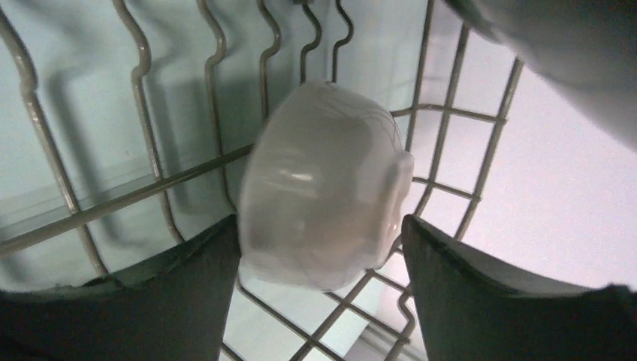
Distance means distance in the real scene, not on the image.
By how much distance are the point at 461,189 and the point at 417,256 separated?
25.1cm

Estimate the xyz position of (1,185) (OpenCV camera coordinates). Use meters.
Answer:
(-0.090, 0.001, 0.090)

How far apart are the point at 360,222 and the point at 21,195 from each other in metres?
0.110

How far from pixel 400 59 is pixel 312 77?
11.5 cm

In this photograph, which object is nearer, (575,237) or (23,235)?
(23,235)

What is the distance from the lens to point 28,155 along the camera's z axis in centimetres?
9.3

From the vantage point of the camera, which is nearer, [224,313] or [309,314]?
[224,313]

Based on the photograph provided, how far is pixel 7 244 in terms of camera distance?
0.309 ft

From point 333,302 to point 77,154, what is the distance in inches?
11.02

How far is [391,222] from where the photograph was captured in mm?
138

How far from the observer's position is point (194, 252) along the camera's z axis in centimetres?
9.6

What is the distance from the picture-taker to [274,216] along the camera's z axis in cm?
12.3

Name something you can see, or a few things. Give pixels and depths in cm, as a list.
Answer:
- small glossy white bowl [318, 180]: 12.0 cm

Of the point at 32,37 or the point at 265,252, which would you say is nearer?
the point at 32,37

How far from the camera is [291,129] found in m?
0.124

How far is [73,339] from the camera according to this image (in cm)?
5.3

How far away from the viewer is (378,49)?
9.00 inches

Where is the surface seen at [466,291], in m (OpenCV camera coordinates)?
(0.036, 0.027, 0.079)
